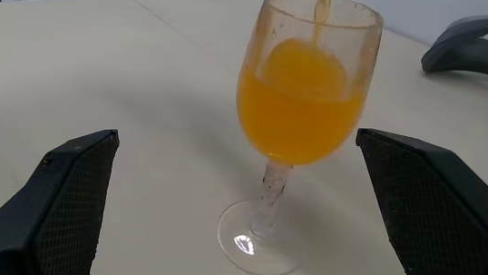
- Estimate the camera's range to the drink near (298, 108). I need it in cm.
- ~17.3 cm
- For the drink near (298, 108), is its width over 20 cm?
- no
